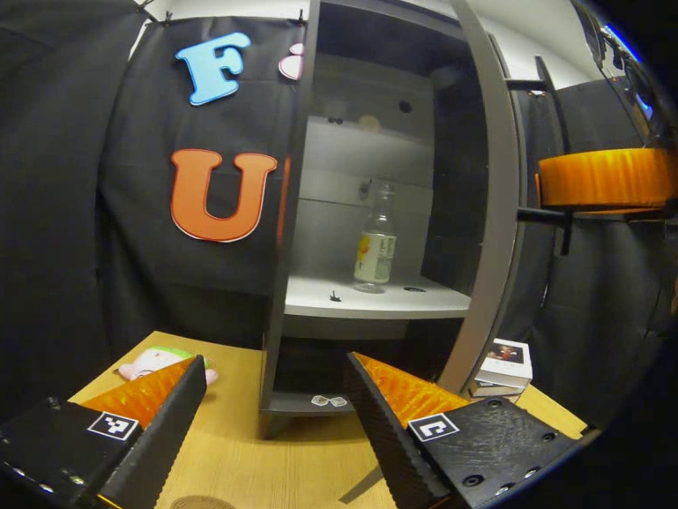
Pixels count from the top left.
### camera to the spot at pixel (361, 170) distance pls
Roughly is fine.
roughly 23 inches

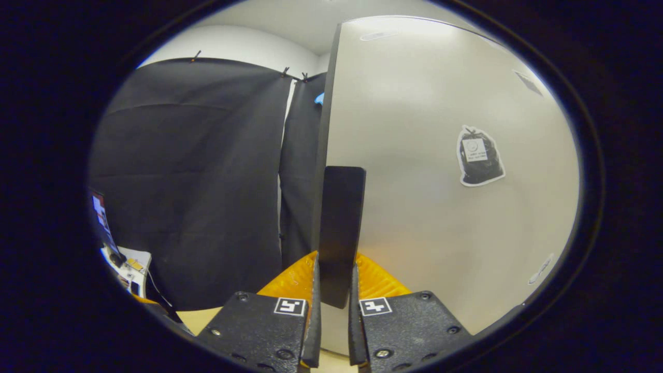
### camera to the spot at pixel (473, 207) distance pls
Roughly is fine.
roughly 4 inches

